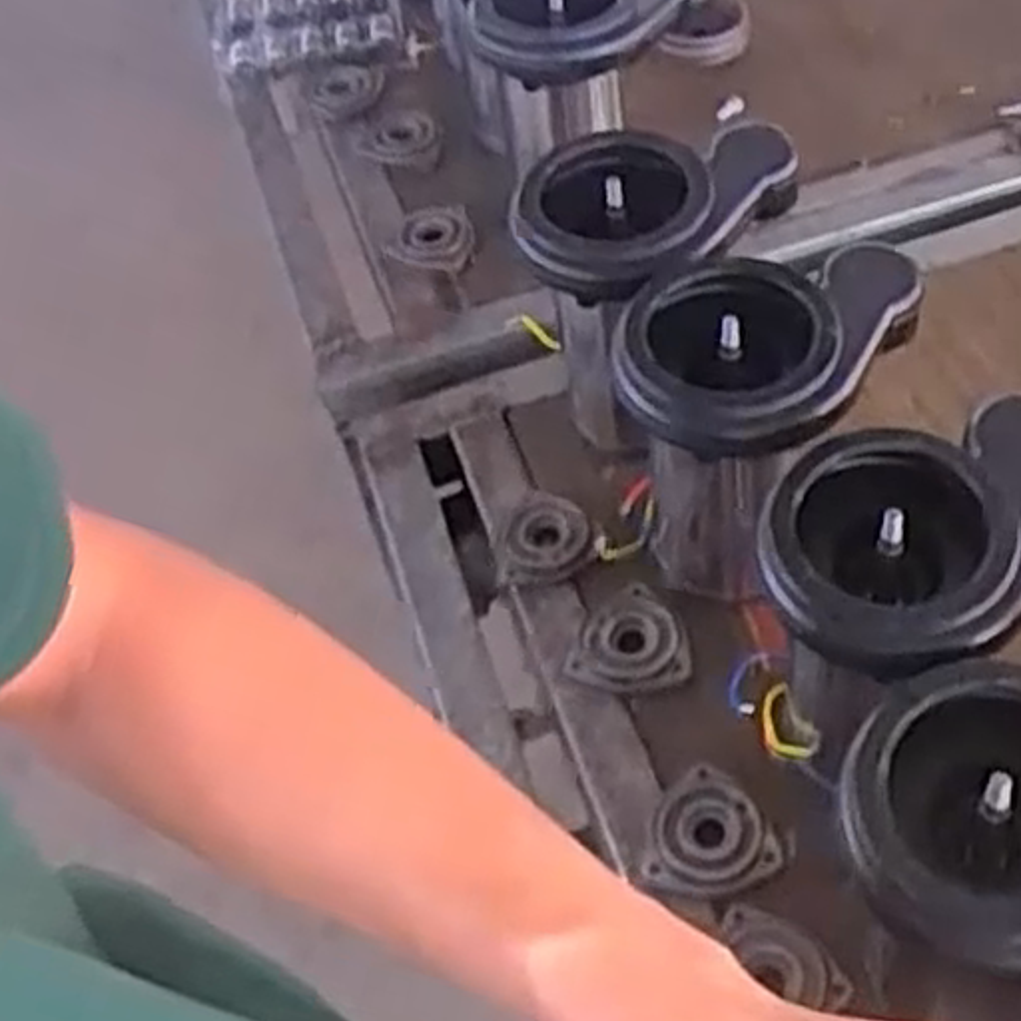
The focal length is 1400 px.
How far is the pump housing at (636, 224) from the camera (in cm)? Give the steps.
Opposite edges: (524, 261), (777, 127)
Physical span ≈ 16.3 cm
Span in the image = sqrt((777 - 524)^2 + (261 - 127)^2) = 286 px
Depth = focal length * physical span / span in the image = 1400 * 16.3 / 286 = 79.8 cm
